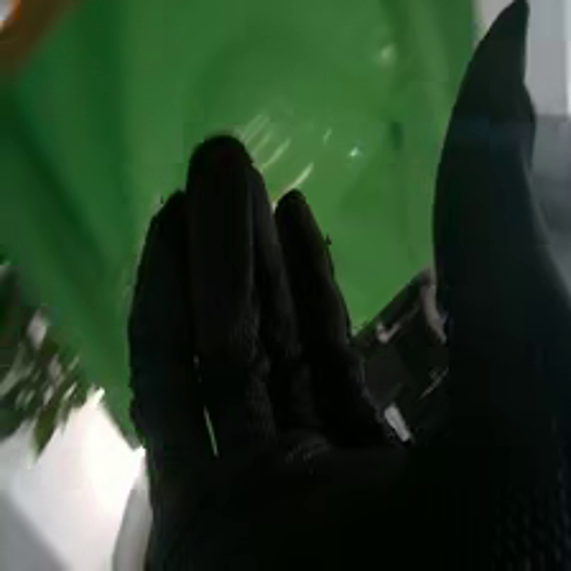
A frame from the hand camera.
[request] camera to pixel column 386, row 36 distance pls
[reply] 1273 mm
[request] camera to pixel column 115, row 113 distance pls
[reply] 1097 mm
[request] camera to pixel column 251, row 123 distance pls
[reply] 1246 mm
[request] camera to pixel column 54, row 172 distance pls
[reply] 1105 mm
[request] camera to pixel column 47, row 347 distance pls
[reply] 2474 mm
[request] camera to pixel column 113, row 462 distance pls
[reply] 3252 mm
